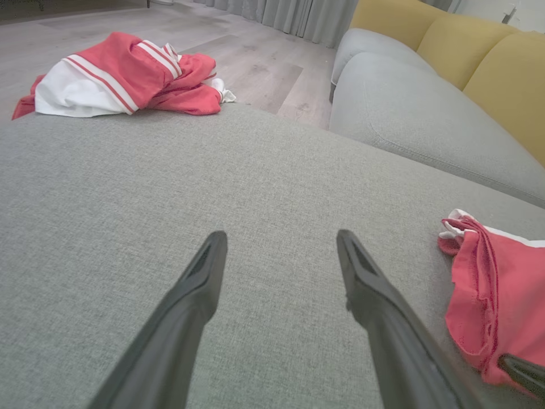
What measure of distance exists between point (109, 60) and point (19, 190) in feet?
0.628

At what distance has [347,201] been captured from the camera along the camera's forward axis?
28.6 cm

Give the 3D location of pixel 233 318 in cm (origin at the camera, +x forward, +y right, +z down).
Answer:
(17.5, -2.5, 7.3)

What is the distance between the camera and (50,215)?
20.2 centimetres

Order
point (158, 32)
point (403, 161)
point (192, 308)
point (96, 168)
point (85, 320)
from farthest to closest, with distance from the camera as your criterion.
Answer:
point (158, 32) > point (403, 161) > point (96, 168) > point (85, 320) > point (192, 308)

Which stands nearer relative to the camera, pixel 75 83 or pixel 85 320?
pixel 85 320

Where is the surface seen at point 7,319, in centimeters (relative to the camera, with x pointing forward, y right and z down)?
(15.0, -14.9, 6.5)

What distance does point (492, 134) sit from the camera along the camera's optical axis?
73.6cm

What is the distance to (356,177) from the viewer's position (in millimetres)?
328

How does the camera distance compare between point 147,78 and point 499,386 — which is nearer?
point 499,386

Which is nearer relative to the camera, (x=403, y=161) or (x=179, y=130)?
(x=179, y=130)

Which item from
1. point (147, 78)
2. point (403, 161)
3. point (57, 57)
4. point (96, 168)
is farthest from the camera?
point (57, 57)

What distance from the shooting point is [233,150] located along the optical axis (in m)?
0.313

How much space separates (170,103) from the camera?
0.352m

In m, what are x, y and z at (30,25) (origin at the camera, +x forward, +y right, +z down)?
(1.502, -1.311, -0.972)

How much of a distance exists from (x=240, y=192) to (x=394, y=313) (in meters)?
0.202

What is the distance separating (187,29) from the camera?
224.1 centimetres

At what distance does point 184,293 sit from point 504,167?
0.772m

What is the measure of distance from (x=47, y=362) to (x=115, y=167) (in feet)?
0.531

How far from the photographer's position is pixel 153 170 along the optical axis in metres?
0.258

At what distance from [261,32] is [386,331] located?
11.057ft

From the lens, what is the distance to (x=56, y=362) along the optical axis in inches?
5.60

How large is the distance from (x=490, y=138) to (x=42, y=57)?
1745mm
